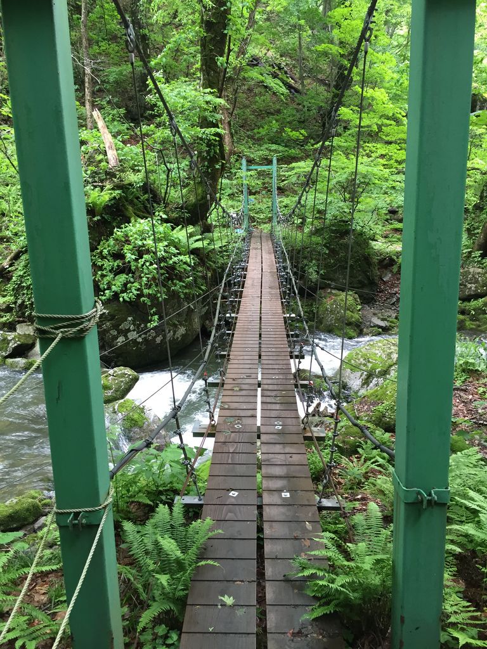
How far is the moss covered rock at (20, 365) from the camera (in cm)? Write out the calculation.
Edge pixels: (4, 363), (34, 363)
True size ≈ 36.5 cm
Size in pixels = 34 − 4 = 30 px
Focal length ≈ 420 px
Depth = focal length × true size / size in pixels = 420 × 36.5 / 30 = 511.0 cm
